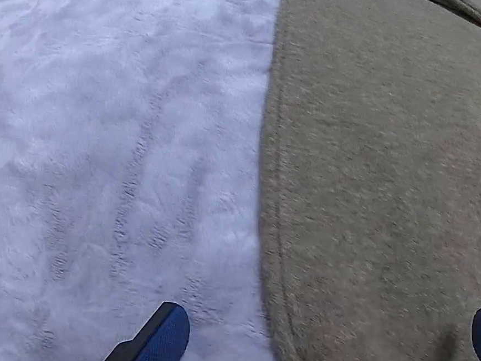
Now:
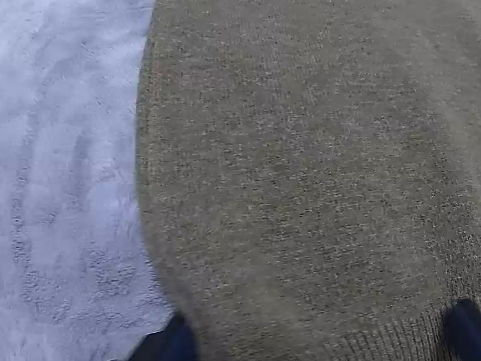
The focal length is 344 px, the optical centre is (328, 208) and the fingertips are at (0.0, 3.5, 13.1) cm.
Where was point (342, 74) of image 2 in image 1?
[447, 157]
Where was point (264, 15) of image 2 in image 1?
[378, 81]
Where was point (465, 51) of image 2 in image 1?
out of view
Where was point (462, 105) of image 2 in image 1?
out of view
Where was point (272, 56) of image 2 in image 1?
[390, 127]
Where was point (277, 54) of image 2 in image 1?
[394, 126]
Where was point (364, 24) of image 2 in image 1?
[462, 109]
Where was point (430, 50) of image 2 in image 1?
out of view
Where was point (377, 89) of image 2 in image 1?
[472, 174]
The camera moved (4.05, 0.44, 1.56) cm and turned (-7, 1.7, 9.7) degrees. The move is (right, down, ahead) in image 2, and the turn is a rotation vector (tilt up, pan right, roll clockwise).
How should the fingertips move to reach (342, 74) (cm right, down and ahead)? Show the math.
Same point in image 1: (447, 157)
Lens distortion: small
Corrected for the turn = (447, 157) rotated by (7, -1.7, -9.7) degrees = (425, 95)
Disparity in x = 425 − 342 = 83 px
Pixels from centre = 425 − 328 = 97 px
Depth = (focal length × move right − pixels from centre × move ahead) ÷ disparity = (344 × 4.05 − 97 × 1.56) ÷ 83 = (1393.2 − 151.32) ÷ 83 = 1241.88 ÷ 83 = 15.0 cm
Right of the camera ≈ 0.6 cm
Down from the camera ≈ -6.1 cm
Offset = (right, down, depth) − fingertips = (0.6, -6.1, 15.0) − (0.0, 3.5, 13.1) = (0.6, -9.6, 1.9) cm
Would closing now pinch that exact spot? no
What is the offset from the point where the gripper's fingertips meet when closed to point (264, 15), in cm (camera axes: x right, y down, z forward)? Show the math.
Same point in image 1: (378, 81)
Lens distortion: too large to triangulate
Depth by eye ≈ 14.8 cm
Right of the camera ≈ -3.2 cm
Down from the camera ≈ -9.5 cm
Offset = (right, down, depth) − fingertips = (-3.2, -9.5, 14.8) − (0.0, 3.5, 13.1) = (-3.2, -13.0, 1.7) cm
Would closing now pinch that exact spot? no
